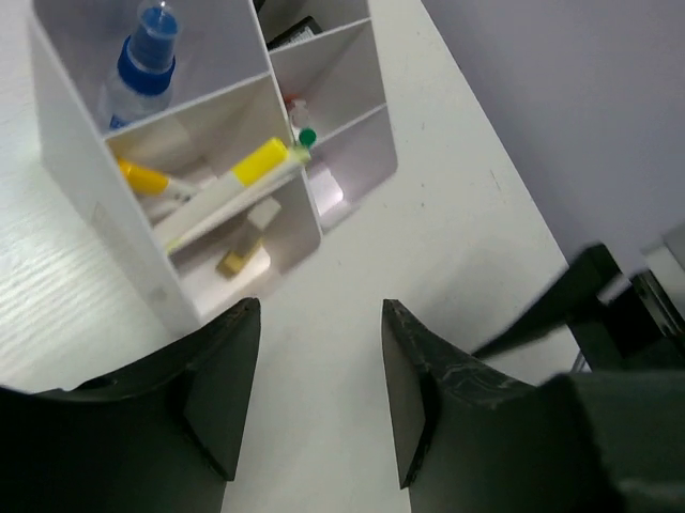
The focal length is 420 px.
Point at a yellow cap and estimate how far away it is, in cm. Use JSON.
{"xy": [272, 152], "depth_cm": 22.4}
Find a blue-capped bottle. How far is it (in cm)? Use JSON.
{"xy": [136, 90], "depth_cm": 19.2}
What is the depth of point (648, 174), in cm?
49.8
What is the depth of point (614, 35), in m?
0.44
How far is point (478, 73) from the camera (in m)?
0.55
